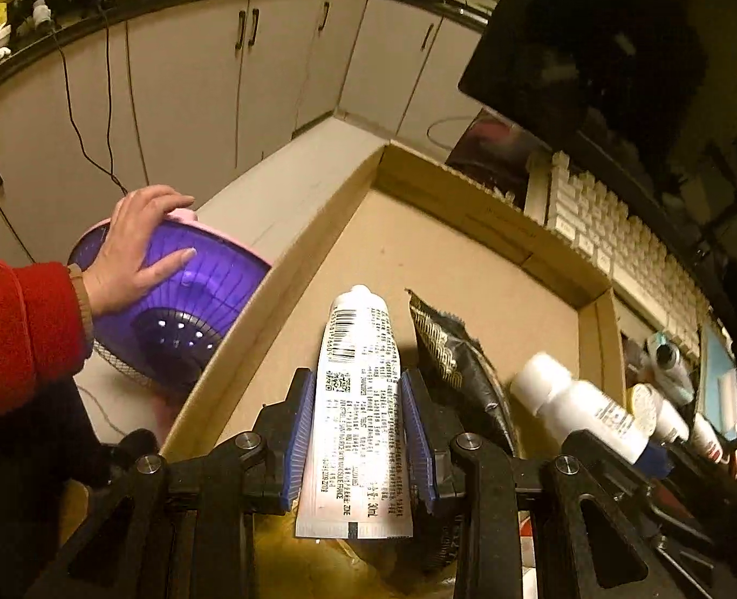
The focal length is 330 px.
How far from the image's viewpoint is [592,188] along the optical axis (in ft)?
0.91

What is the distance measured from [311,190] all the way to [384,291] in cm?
116.5

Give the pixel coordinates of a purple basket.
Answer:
(182,305)

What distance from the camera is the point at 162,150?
0.71 meters

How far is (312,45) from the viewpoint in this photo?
3.225 ft

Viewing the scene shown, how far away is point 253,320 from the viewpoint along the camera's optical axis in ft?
0.39

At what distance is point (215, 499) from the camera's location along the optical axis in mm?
58

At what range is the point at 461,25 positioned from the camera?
3.282 feet

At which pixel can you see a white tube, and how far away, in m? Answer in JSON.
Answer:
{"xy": [357, 413], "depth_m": 0.109}

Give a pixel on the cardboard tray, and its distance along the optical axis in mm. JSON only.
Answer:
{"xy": [495, 218], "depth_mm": 210}

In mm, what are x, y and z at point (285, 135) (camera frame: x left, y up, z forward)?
(352, 708, 1285)

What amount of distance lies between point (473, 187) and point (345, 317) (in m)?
0.13

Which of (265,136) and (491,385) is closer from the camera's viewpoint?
(491,385)

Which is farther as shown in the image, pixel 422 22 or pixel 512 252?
pixel 422 22

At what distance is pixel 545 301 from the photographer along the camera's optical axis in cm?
22.2

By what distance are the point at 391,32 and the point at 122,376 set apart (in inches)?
65.44

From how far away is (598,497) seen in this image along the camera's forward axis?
0.05 m

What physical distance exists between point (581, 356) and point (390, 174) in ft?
0.62

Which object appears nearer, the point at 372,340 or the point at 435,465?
the point at 435,465

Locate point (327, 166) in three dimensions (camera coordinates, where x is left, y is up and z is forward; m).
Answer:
(0.173, 0.570, 1.341)
